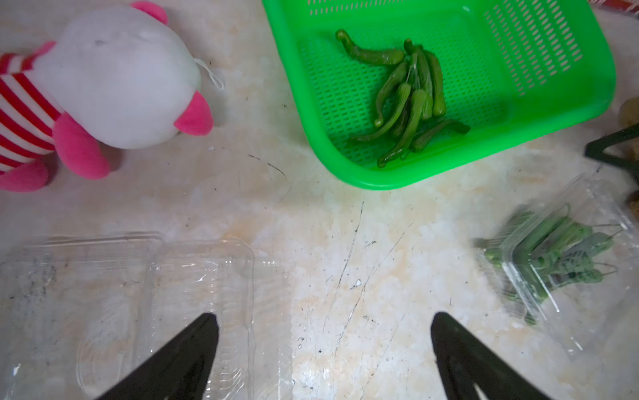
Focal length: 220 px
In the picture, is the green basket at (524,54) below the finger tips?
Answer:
no
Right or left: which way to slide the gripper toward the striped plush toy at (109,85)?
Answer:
left
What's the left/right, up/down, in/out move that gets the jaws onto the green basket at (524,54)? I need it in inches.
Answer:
right: 11.4 in, then up: 4.5 in, then forward: 12.3 in
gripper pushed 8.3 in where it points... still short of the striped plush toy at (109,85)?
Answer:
no
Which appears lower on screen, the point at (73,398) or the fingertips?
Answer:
the point at (73,398)
